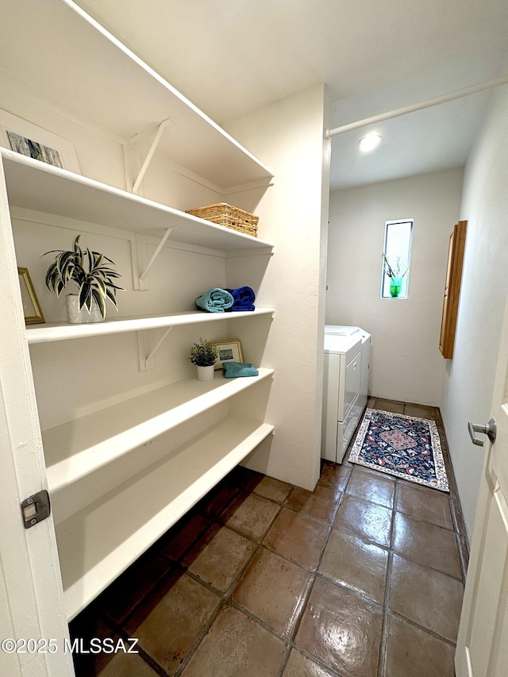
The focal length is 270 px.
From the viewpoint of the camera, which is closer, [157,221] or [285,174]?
[157,221]

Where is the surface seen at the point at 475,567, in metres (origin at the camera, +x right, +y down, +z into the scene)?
(0.70, 0.72, 0.84)

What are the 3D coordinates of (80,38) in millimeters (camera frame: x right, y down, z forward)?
(-491, -849, 754)

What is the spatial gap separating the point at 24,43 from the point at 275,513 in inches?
87.8

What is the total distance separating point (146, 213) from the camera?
3.34 ft

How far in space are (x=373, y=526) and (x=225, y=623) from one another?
36.3 inches

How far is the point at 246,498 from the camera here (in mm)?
1737

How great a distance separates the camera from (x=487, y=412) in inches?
51.5

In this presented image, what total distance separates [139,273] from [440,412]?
10.6 ft

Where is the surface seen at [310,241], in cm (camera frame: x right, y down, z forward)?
(33, -56, 155)

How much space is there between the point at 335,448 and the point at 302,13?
8.05 feet

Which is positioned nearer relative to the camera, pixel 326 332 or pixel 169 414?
pixel 169 414

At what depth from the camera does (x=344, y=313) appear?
11.3ft

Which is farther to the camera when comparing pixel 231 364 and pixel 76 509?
pixel 231 364

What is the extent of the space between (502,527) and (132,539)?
118cm

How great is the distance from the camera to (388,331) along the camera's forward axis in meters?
3.20

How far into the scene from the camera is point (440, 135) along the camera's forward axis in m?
2.07

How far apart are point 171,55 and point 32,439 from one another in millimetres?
1693

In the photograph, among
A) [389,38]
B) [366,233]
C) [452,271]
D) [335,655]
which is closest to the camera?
[335,655]

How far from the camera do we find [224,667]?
95cm

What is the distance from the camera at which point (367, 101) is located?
1.66m

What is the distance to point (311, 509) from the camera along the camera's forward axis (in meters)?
1.65

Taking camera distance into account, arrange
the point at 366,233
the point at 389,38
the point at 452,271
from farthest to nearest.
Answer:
the point at 366,233
the point at 452,271
the point at 389,38
